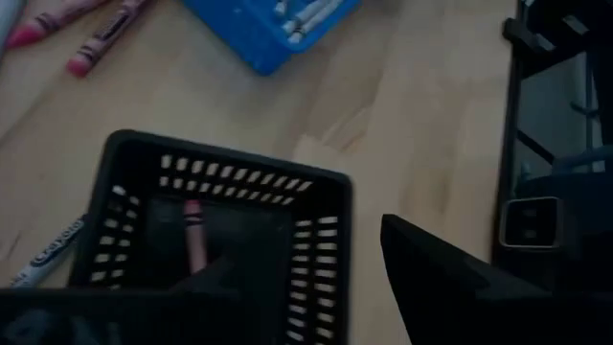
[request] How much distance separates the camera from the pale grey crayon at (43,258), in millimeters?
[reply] It's about 140 millimeters away.
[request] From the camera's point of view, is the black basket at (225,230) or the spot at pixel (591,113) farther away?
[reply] The spot at pixel (591,113) is further.
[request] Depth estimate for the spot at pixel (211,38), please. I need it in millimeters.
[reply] Roughly 206 millimeters from the viewpoint.
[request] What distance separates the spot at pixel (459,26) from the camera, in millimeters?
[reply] The spot at pixel (459,26) sits about 324 millimeters away.
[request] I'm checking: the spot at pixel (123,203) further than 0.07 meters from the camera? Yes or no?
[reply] yes
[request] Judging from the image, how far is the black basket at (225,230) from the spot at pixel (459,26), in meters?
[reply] I'd say 0.315 meters.
